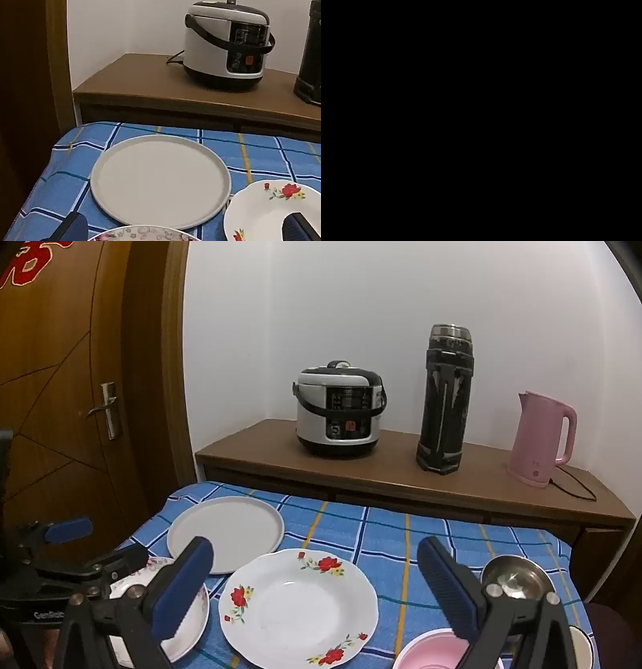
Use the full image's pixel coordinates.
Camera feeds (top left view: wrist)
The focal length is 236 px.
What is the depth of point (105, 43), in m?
0.616
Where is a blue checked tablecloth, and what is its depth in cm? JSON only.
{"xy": [297, 158], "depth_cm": 41.2}
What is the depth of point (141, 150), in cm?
39.6
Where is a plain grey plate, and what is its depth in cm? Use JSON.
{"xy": [160, 179], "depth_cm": 34.3}
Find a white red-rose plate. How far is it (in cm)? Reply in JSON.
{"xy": [263, 228], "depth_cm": 27.5}
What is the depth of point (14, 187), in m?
0.543
